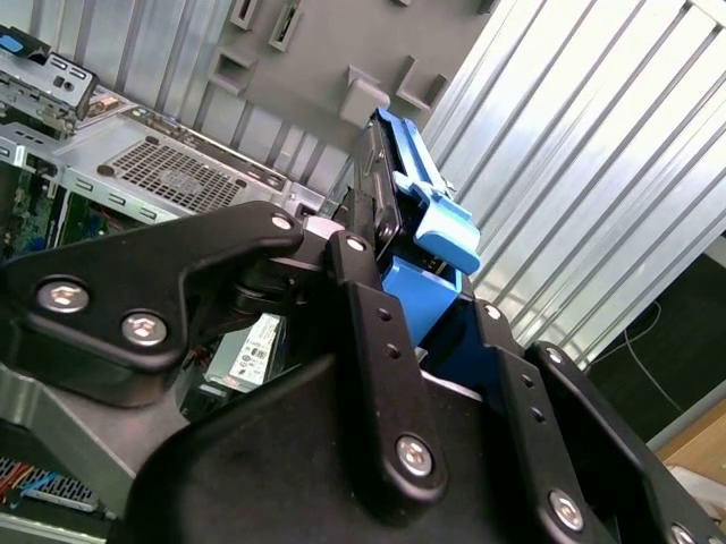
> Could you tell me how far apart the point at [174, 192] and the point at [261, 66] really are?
around 16.1 cm
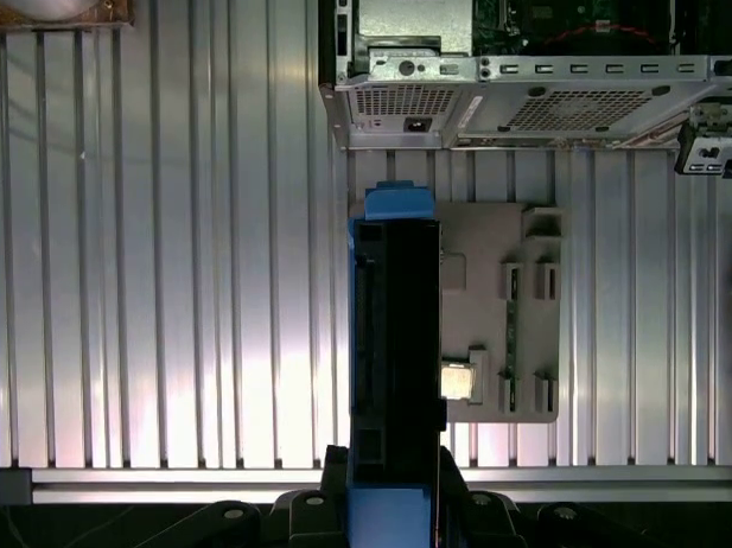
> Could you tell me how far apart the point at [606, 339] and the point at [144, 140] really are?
around 50.8 cm
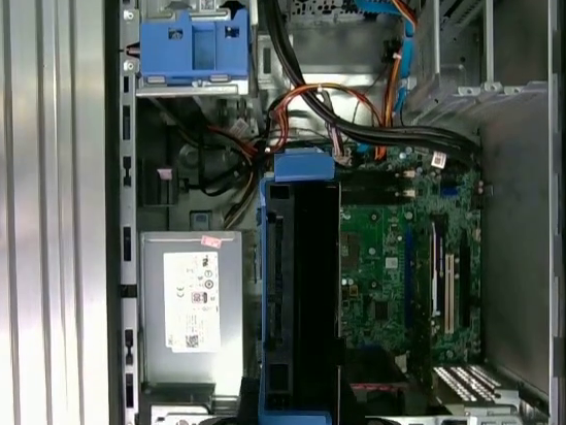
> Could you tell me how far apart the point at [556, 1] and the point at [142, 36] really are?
around 30.9 cm
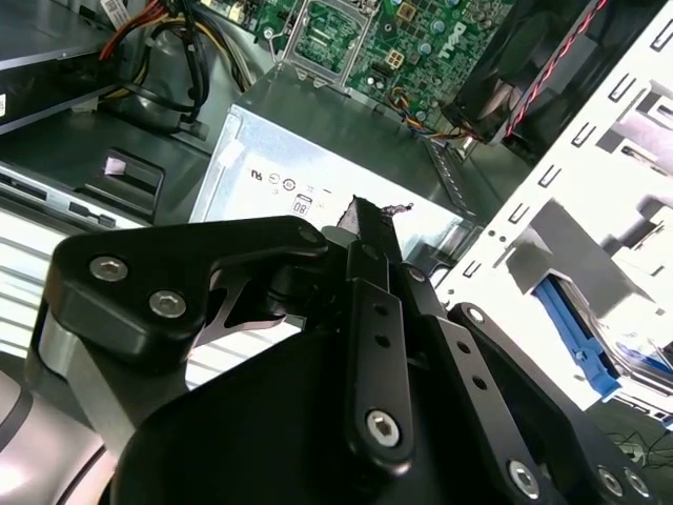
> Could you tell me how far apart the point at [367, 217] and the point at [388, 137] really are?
around 15.7 cm
